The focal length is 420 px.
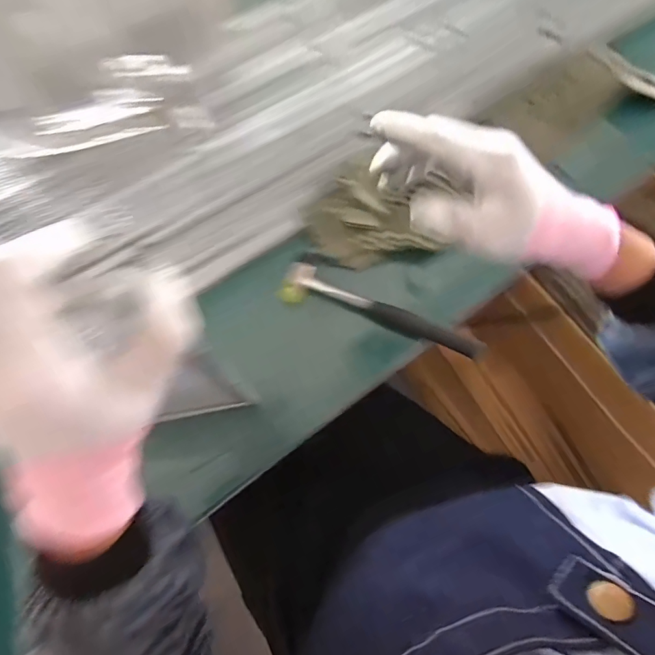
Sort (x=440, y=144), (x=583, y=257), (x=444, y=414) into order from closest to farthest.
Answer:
(x=440, y=144) < (x=583, y=257) < (x=444, y=414)

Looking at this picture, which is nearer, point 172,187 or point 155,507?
point 155,507

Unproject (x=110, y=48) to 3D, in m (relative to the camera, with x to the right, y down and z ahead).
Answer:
(-0.248, -0.317, 0.494)

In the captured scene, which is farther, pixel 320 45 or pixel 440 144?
pixel 320 45

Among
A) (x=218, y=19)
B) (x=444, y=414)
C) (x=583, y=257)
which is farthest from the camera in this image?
(x=444, y=414)

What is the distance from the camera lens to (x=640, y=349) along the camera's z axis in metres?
0.331

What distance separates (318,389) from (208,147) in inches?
13.98

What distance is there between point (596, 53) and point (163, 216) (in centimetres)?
64.0

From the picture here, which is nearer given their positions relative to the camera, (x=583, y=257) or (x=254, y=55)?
(x=583, y=257)

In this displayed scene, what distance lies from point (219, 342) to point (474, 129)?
0.400m

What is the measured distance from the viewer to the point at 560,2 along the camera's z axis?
719 mm

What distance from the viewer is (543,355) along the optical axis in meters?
0.576

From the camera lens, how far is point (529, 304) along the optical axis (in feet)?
1.812

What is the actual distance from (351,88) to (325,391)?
0.405 m

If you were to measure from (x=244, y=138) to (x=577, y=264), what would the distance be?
44.4 centimetres

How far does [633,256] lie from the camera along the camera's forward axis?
0.972 feet

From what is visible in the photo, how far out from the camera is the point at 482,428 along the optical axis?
1003 mm

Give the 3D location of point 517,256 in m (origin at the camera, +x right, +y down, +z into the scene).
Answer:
(0.128, -0.047, 0.288)

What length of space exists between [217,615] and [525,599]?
19.91 inches

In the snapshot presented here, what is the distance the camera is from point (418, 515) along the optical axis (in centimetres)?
29.5

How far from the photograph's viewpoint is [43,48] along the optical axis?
1.521 ft

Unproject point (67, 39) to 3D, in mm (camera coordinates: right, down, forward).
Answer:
(-284, -312, 473)

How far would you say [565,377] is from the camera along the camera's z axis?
56.5cm
